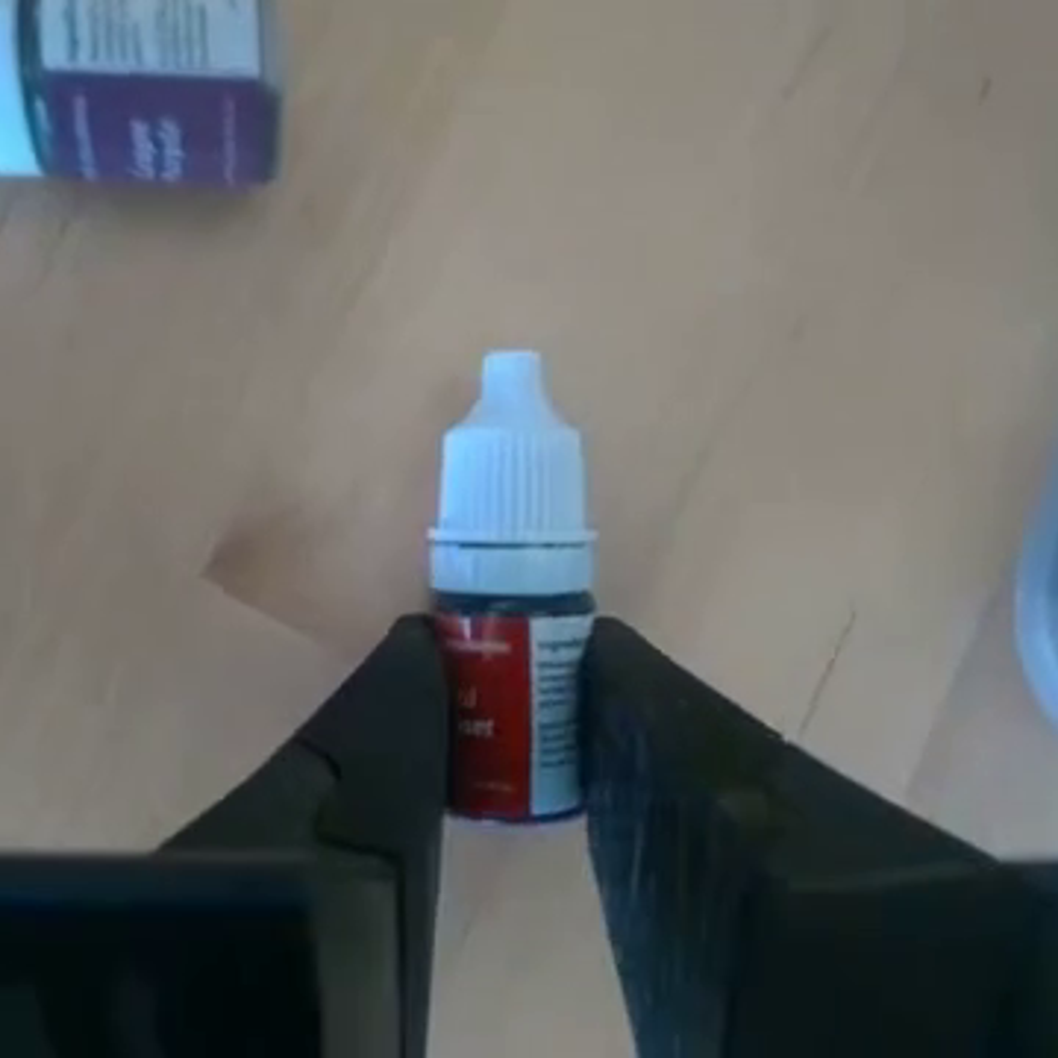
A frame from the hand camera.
1. How wide is the small red-labelled bottle at [512, 542] where the fingers would close on it?
A: 3.6 cm B: 7.8 cm C: 1.7 cm D: 17.0 cm
C
2. The small red-labelled bottle at [512, 542] — real length?
A: 4.9 cm B: 8.4 cm
A
3. Looking at this photo, what's the depth of the small red-labelled bottle at [512, 542]?
A: 19.9 cm B: 4.6 cm C: 9.6 cm D: 2.2 cm
C
